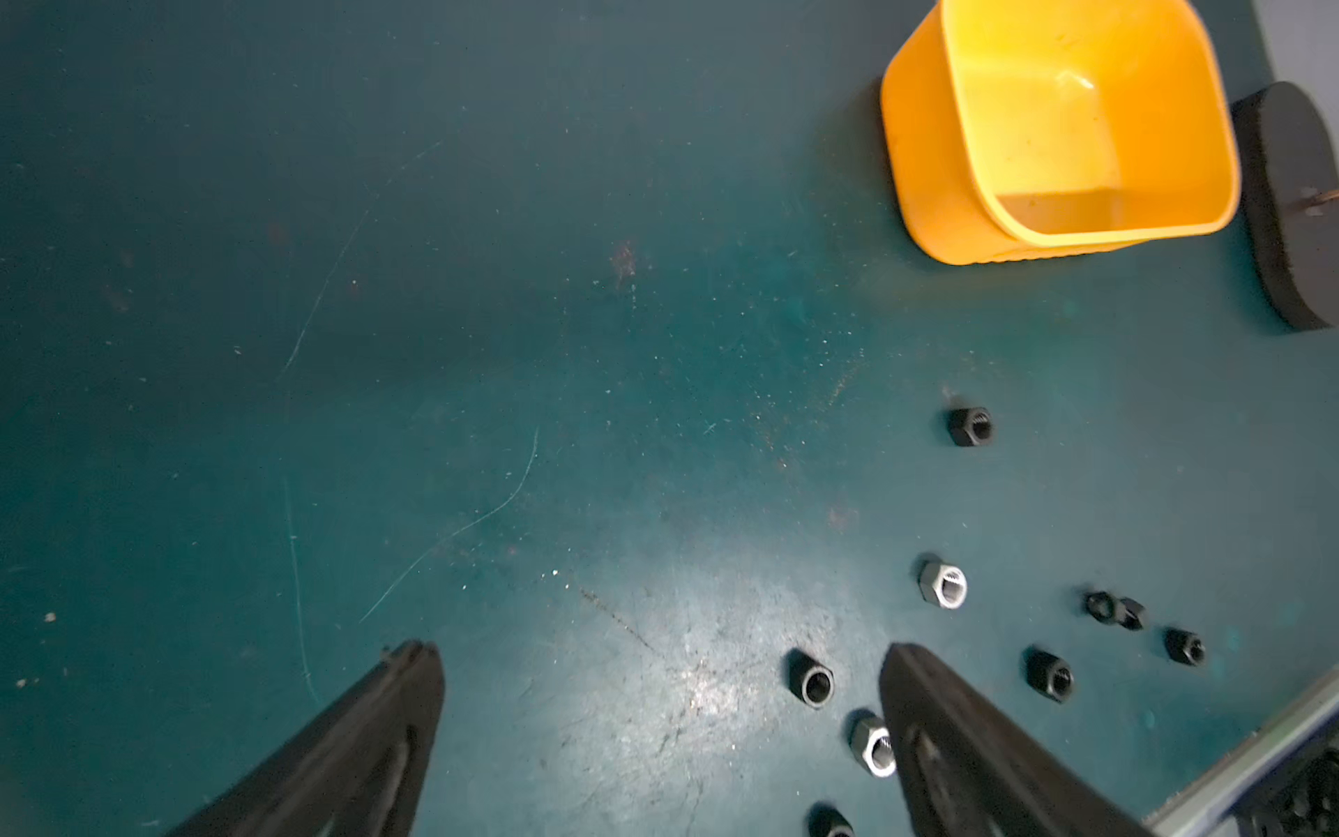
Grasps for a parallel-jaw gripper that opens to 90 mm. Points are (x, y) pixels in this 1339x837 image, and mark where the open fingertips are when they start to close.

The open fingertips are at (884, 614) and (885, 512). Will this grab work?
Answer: No

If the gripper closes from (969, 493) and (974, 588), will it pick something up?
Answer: No

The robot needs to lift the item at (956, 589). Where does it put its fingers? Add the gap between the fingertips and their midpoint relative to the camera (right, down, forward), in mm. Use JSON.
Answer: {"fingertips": [[932, 623], [944, 545]], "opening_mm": 45, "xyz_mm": [172, 104, 292]}

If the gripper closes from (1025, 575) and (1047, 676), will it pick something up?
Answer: No

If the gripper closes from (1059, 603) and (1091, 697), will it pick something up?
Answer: No

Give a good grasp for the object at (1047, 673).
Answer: [[1038, 712], [1051, 636]]

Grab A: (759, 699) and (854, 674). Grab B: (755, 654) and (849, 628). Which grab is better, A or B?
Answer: A

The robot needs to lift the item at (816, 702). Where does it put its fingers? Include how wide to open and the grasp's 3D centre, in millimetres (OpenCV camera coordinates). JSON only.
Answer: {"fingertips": [[788, 718], [826, 642]], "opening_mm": 43, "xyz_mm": [81, 143, 261]}

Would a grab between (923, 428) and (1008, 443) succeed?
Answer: Yes

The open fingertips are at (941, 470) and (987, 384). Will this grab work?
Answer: Yes

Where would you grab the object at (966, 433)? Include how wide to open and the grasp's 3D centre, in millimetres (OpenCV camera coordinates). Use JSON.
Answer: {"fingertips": [[962, 393], [971, 463]], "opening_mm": 44, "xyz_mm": [201, 15, 310]}

